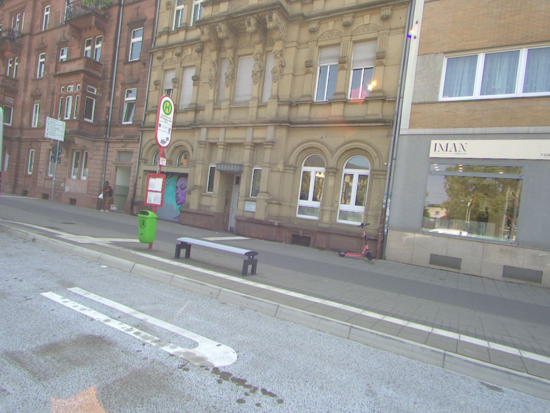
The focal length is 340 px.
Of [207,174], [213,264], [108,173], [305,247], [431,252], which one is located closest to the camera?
[213,264]

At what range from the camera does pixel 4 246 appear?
6.85 m

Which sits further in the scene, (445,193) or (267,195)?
(445,193)

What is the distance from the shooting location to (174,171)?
1750 cm

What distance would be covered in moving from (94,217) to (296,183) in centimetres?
943

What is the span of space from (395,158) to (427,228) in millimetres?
2567

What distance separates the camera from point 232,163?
51.7 ft

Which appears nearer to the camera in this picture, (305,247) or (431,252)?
(431,252)

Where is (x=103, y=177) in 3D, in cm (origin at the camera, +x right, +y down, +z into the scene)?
(-1047, -172, 2020)

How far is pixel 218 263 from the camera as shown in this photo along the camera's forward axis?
749cm

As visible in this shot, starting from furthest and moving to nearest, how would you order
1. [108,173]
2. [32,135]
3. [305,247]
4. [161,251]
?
[32,135], [108,173], [305,247], [161,251]

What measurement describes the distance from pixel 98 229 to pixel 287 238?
7171 mm

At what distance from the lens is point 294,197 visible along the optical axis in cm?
1440

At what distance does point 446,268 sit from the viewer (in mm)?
11333

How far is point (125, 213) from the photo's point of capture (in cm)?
1904

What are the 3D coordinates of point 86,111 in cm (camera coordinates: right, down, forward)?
(-1334, -645, 2346)

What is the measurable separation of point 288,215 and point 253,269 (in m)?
7.77

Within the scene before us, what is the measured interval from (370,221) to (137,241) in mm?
8105

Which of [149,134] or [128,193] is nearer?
[149,134]

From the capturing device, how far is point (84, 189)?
20.9 m

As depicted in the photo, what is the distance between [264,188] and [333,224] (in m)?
3.24

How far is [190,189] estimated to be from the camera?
54.3 ft

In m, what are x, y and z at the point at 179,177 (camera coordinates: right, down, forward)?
(-5.19, -1.50, 18.29)
